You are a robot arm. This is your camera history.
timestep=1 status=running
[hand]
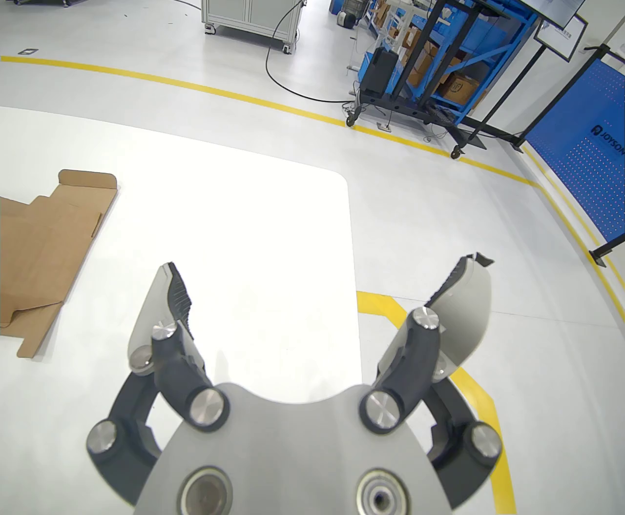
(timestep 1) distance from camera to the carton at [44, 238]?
Along the camera's viewing axis, the carton at [44, 238] is 0.9 feet out.

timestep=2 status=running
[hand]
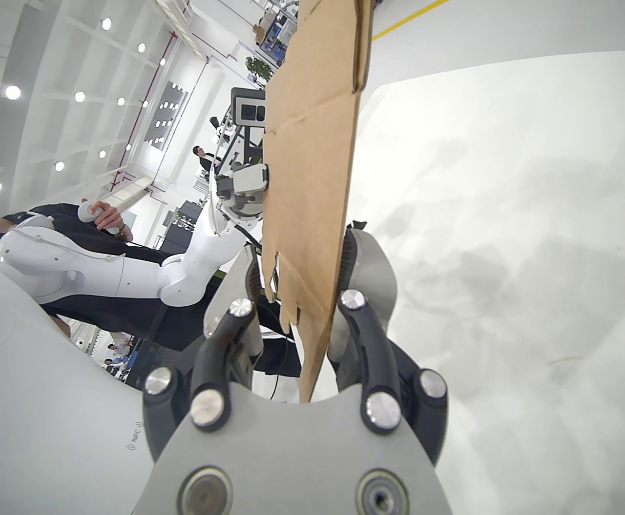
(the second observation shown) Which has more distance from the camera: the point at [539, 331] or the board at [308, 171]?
Of the board at [308, 171] and the point at [539, 331], the more distant from the viewpoint is the point at [539, 331].

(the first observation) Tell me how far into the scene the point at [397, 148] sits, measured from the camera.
The distance from the camera to the point at [397, 148] is 5.9 feet.

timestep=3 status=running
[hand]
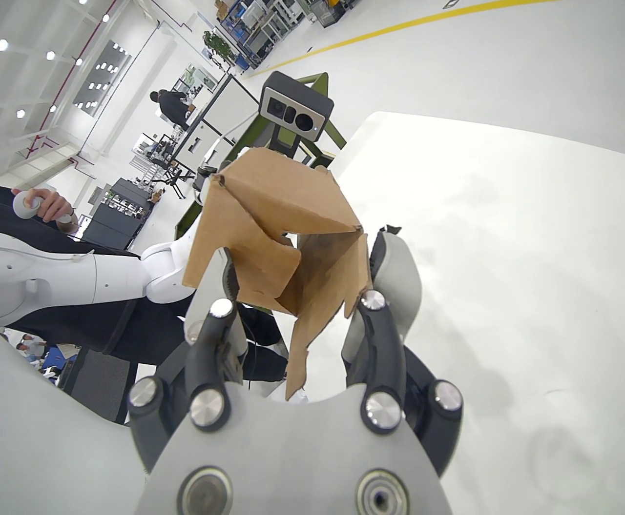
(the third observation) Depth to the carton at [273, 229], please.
The carton at [273, 229] has a depth from the camera of 0.4 feet.

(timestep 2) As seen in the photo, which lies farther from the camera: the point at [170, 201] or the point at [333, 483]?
Out of the point at [170, 201] and the point at [333, 483], the one further from the camera is the point at [170, 201].

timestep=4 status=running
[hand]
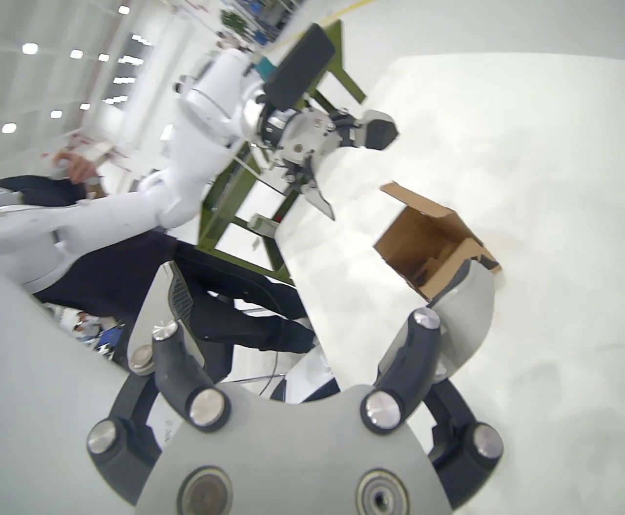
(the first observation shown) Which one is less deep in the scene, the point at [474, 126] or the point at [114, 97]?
Of the point at [474, 126] and the point at [114, 97], the camera is closer to the point at [114, 97].

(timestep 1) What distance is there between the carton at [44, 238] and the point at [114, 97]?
Measured in 3D, the distance from the carton at [44, 238] to the point at [114, 97] is 5.8 feet.

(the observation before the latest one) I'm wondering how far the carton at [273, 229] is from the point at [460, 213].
The vector from the point at [460, 213] to the carton at [273, 229] has a length of 1.2 feet.

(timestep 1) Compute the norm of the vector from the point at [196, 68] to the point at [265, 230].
The vector from the point at [196, 68] to the point at [265, 230] has a length of 7.4 feet.

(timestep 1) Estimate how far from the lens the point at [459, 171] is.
The camera is separated from the point at [459, 171] by 6.1 feet.

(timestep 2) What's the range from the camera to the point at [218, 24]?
By my estimate, the point at [218, 24] is 15.5 feet from the camera.

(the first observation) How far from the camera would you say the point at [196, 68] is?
The distance between the lens and the point at [196, 68] is 6.1 feet.

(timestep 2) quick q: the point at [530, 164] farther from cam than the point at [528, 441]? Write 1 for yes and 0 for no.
1

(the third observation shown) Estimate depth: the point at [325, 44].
The point at [325, 44] sits 11.1 feet from the camera.

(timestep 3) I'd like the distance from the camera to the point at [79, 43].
The point at [79, 43] sits 14.0 feet from the camera.

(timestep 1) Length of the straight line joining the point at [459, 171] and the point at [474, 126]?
The distance separating the point at [459, 171] and the point at [474, 126] is roughly 3.9 feet.

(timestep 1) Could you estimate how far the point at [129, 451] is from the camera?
Seen from the camera, the point at [129, 451] lies at a depth of 0.2 feet.

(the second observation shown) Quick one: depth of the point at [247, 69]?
Relative to the camera, the point at [247, 69] sits at a depth of 18.3 feet.

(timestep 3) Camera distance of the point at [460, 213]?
By my estimate, the point at [460, 213] is 1.2 feet from the camera.

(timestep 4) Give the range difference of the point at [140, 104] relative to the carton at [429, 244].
Behind the carton at [429, 244], at a greater camera distance, sits the point at [140, 104], by 15.4 feet.

